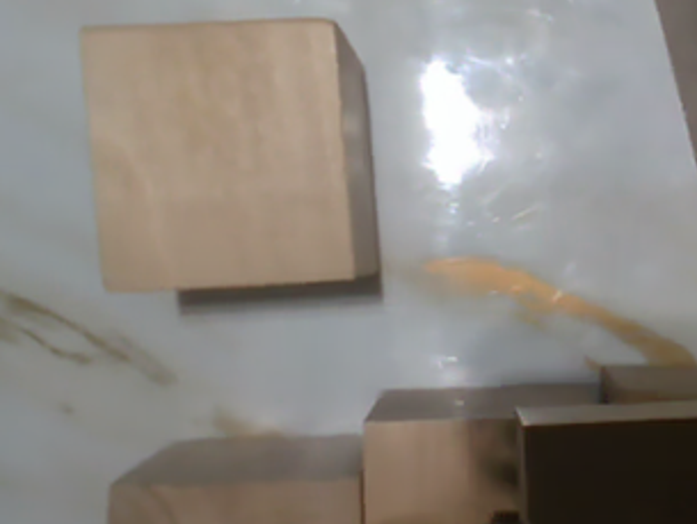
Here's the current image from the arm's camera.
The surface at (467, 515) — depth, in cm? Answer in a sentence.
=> The surface at (467, 515) sits 24.0 cm from the camera.
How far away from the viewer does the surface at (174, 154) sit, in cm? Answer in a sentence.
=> From the viewpoint of this photo, the surface at (174, 154) is 24.6 cm away.
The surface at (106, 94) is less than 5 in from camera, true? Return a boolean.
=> False
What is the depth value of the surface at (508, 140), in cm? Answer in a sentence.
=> Relative to the camera, the surface at (508, 140) sits at a depth of 29.5 cm.
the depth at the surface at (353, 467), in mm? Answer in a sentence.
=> The depth of the surface at (353, 467) is 252 mm.
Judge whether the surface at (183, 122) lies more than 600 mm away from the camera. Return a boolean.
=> False
